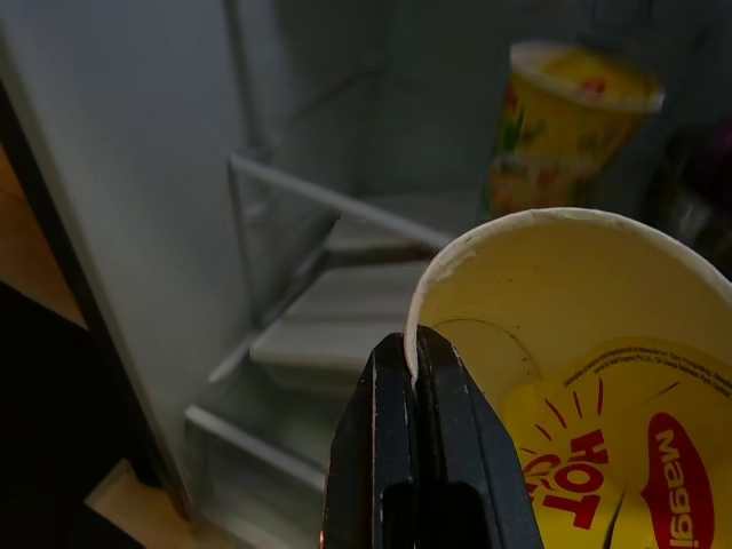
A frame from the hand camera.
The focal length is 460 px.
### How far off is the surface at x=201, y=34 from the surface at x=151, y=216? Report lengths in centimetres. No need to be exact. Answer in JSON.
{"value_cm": 12}

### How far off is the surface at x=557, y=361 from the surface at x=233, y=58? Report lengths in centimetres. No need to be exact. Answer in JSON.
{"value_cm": 28}

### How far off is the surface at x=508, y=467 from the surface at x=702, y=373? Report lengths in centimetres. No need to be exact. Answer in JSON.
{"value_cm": 7}

